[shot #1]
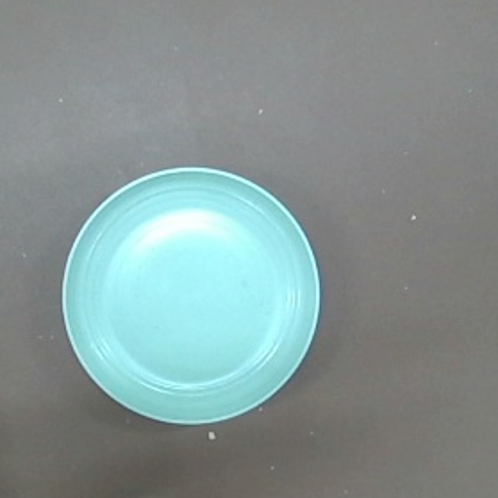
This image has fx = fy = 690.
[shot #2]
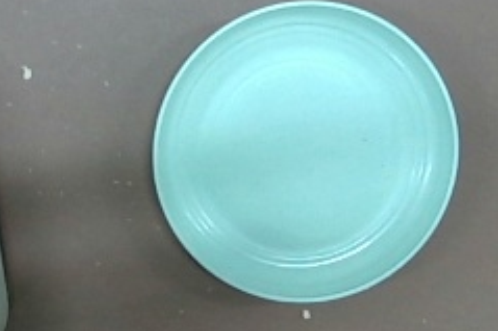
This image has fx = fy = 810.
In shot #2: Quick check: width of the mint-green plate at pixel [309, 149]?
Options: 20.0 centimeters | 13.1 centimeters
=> 20.0 centimeters
